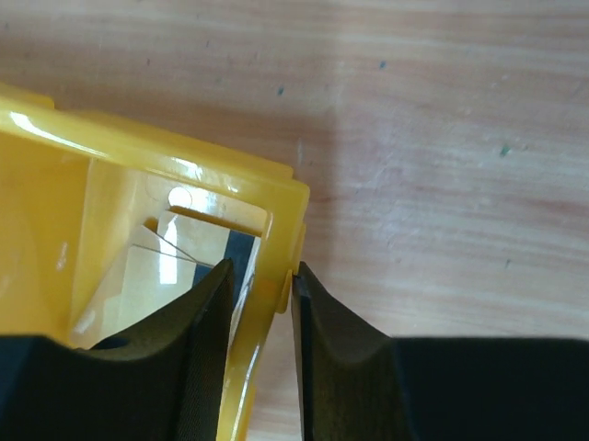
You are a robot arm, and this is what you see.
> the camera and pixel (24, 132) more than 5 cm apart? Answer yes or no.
Yes
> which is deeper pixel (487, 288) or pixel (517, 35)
Pixel (487, 288)
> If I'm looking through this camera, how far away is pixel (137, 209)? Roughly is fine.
Approximately 19 cm
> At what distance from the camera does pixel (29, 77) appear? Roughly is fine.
Approximately 18 cm
